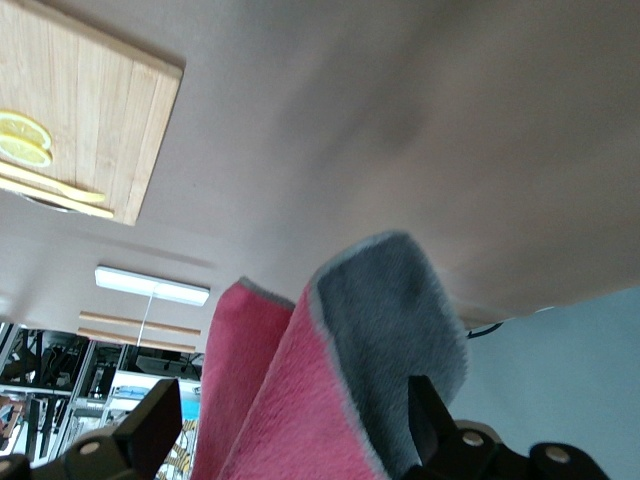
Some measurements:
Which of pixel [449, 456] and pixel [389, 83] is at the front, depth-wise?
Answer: pixel [449, 456]
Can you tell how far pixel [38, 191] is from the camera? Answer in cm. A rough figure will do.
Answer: about 53 cm
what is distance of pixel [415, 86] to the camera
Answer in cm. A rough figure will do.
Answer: about 38 cm
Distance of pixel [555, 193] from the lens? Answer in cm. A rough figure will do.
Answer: about 51 cm
